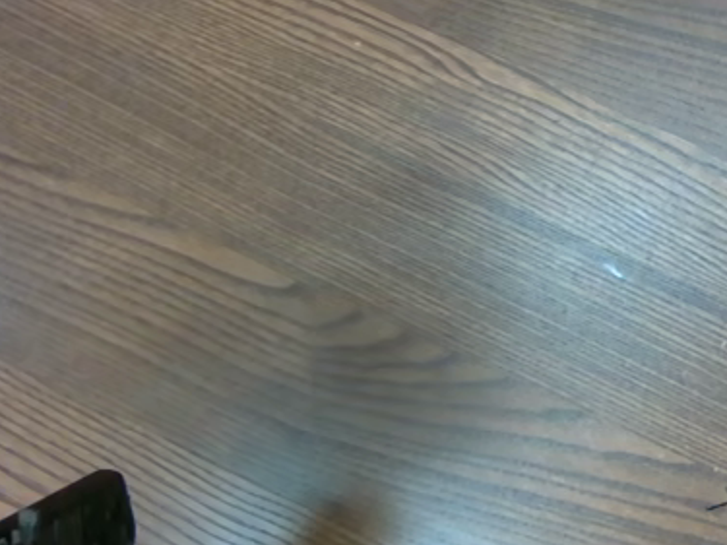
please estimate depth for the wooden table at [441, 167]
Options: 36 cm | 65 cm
36 cm
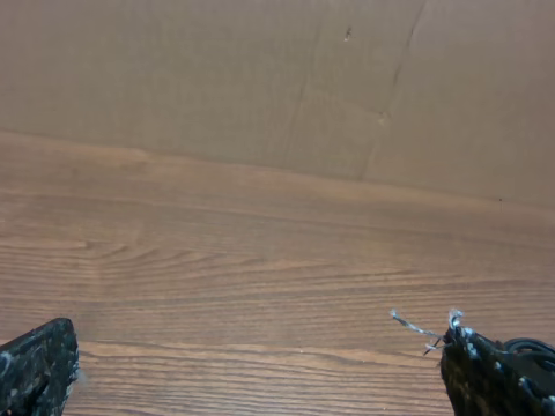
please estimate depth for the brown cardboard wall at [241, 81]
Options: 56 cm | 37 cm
56 cm
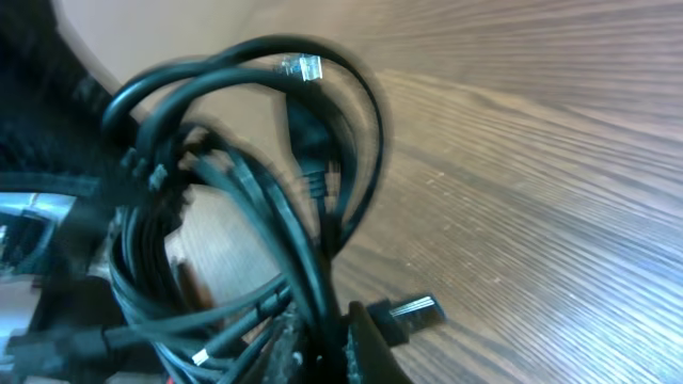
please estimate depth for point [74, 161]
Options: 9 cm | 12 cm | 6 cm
9 cm
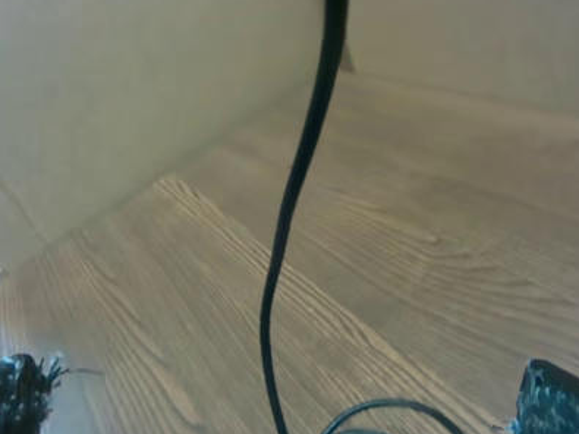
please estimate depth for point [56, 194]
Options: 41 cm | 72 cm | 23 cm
72 cm
